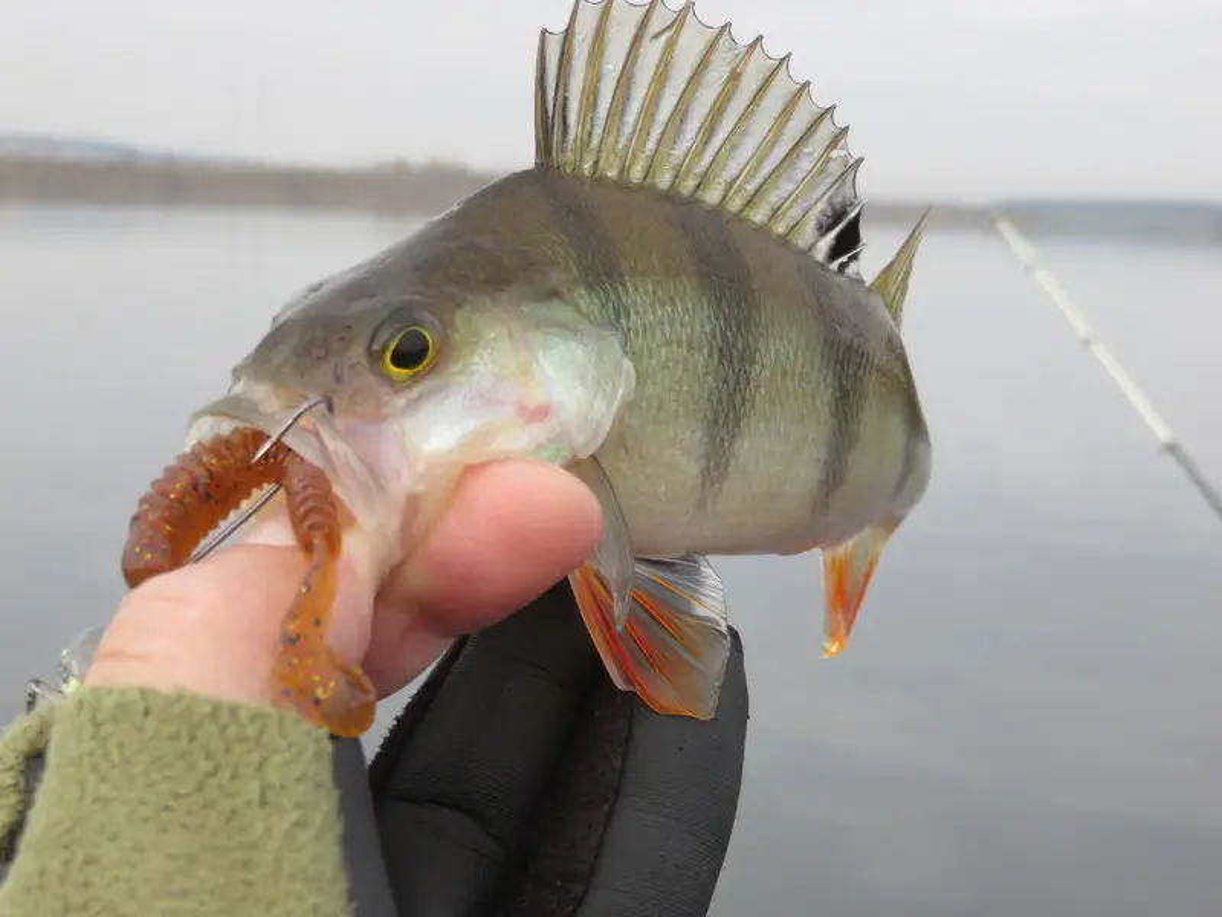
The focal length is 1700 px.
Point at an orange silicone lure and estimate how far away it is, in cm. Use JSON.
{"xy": [315, 535], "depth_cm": 23.4}
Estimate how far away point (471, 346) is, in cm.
27.5
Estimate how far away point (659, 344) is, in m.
0.297
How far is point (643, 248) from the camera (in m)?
0.303
